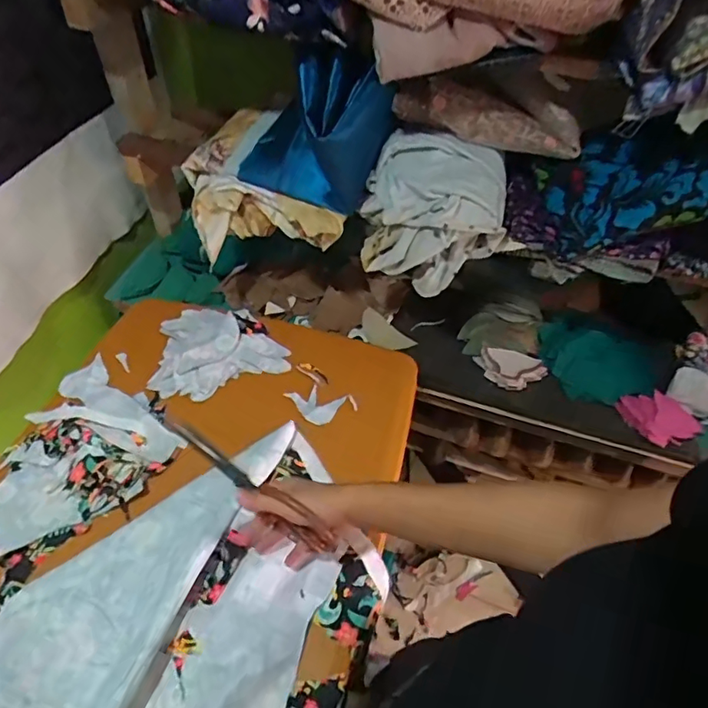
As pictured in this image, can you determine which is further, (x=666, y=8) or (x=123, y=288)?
(x=123, y=288)

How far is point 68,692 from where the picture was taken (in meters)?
0.49

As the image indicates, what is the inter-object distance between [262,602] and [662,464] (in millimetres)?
666

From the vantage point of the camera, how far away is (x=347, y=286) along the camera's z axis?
105.5cm

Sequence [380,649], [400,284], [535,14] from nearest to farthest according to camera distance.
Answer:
[535,14] < [400,284] < [380,649]

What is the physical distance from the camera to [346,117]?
25.22 inches

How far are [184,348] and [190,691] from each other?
0.45m

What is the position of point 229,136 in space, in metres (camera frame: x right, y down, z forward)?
(-0.188, -0.328, 0.816)

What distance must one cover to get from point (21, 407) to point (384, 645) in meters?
0.91

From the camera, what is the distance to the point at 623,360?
92.7 centimetres

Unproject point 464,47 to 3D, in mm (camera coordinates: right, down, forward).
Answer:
(123, -340, 602)

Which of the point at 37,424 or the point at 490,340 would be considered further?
the point at 490,340

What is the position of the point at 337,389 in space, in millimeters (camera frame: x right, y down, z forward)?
(-23, 50, 766)

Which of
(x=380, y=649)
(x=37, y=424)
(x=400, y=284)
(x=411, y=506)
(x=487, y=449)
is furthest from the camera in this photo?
(x=380, y=649)

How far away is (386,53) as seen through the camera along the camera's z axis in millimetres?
648

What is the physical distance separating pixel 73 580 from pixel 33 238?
2.082ft

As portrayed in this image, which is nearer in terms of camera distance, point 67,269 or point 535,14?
point 535,14

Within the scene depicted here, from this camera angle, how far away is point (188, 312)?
2.822 ft

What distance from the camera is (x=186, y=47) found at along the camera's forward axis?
3.255 ft

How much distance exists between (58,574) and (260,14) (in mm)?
655

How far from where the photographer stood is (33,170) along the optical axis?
90.6 cm

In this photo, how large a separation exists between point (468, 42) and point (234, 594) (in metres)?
0.64

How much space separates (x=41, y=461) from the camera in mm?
676
